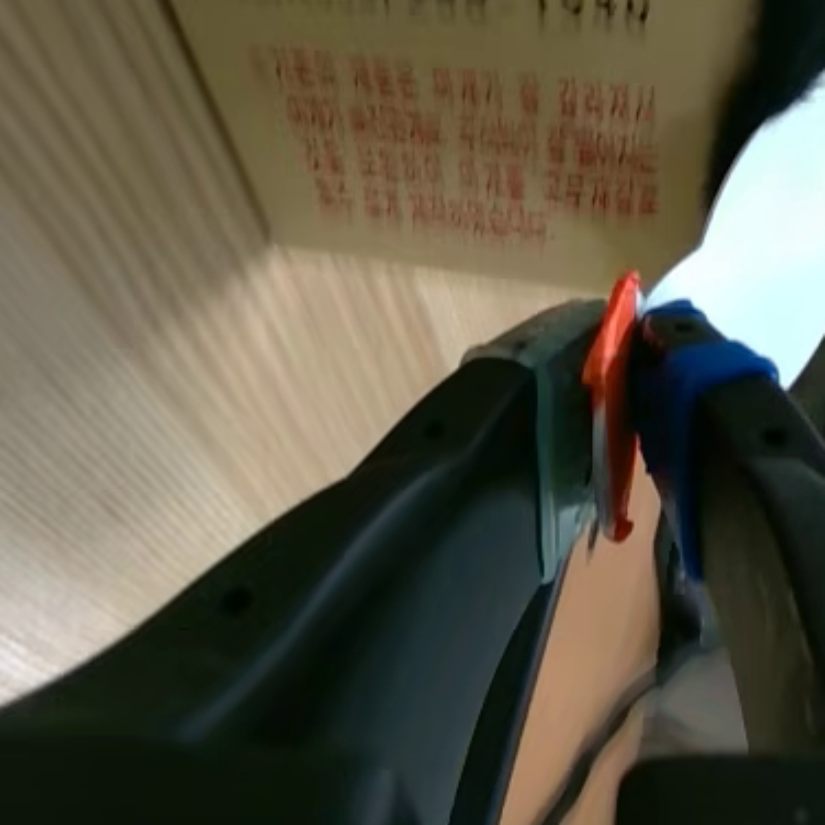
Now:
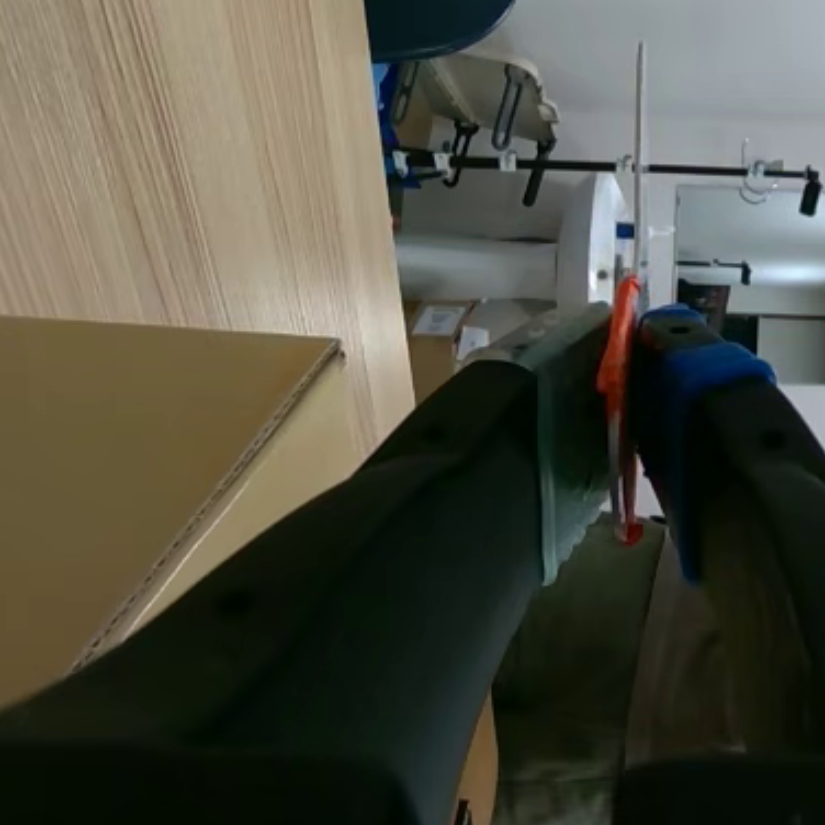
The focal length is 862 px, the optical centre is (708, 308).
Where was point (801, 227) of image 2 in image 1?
out of view
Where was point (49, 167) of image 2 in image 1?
out of view
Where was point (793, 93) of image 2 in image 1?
out of view
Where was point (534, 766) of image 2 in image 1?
hidden
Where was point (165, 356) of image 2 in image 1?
out of view
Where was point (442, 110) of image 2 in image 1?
out of view
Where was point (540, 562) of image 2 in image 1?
on the gripper
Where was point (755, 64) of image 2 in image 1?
out of view
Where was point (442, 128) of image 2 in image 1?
out of view
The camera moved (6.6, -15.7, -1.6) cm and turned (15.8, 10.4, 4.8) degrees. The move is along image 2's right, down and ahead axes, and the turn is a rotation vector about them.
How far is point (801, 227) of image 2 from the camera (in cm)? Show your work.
Match in image 1: out of view, so can't triangulate
Depth ≈ 267.1 cm
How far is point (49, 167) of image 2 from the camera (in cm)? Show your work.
Match in image 1: out of view, so can't triangulate
Depth ≈ 24.7 cm
